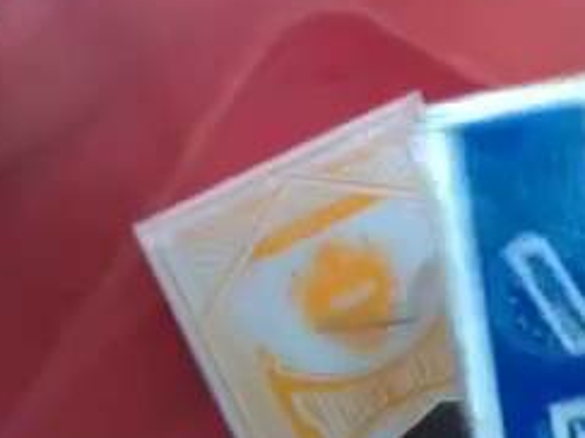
Of the blue card box at (562, 374) and the orange-and-white card box at (316, 323), the more remote from the camera is the orange-and-white card box.
The surface at (215, 97) is at a depth of 8 inches.
Along the camera's viewing axis, the surface at (133, 179) is 8 inches out.
distance from the blue card box at (562, 374) to the orange-and-white card box at (316, 323) is roughly 4 inches
The vector from the surface at (196, 229) to the surface at (278, 20) has a length of 2 inches.
In this image, the depth of the surface at (266, 13) is roughly 8 inches.
The scene depth at the surface at (75, 181) is 7 inches.
Looking through the camera, the surface at (278, 20) is about 8 inches away.
